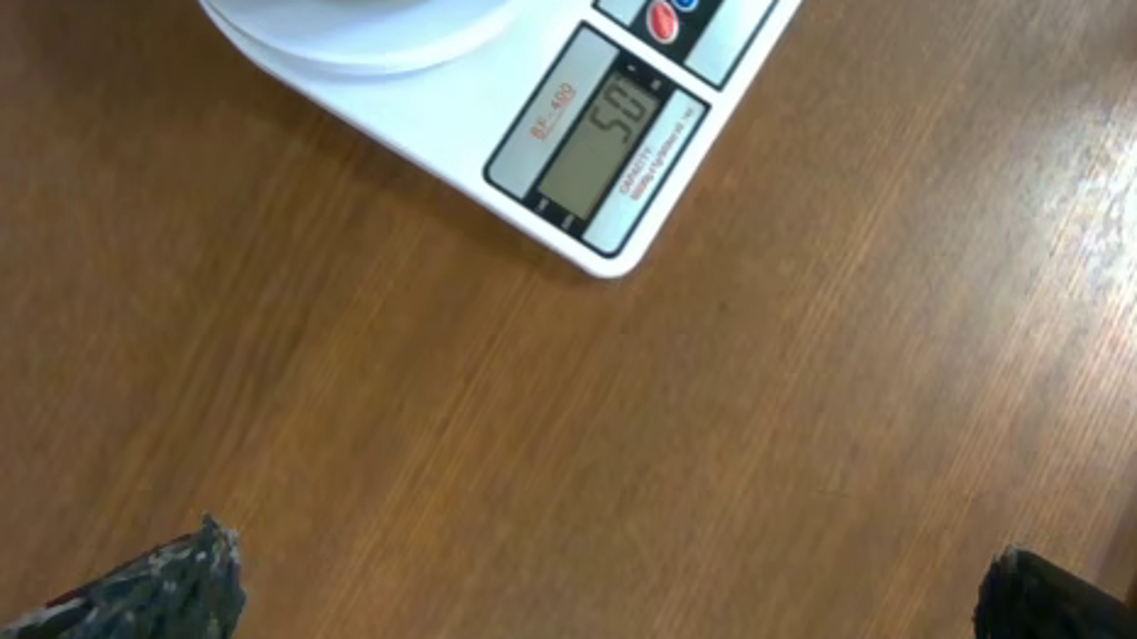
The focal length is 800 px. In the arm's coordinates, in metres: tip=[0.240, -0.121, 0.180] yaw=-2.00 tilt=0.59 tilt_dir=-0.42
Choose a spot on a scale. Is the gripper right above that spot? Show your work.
Scale: at (547, 71)
Going straight down, the gripper lands at: (621, 471)
Error right in the image ≈ -0.027 m
Error up in the image ≈ 0.139 m
Image right, in the arm's axes = (cos(yaw), sin(yaw)) = (cos(-2.00), sin(-2.00)) = (-0.416, -0.909)
Image up, in the arm's axes = (-sin(yaw), cos(yaw)) = (0.909, -0.416)
Move = error right × image right + error up × image up = -0.027 × (-0.416, -0.909) + 0.139 × (0.909, -0.416) = (0.138, -0.033) m
New position = tip + move = (0.240, -0.121) + (0.138, -0.033) = (0.378, -0.154) m
Distance to move = √(0.138² + (-0.033)²) = 0.142 m
Lined up (within 0.02 m)? 0.142 ≥ 0.02, so no
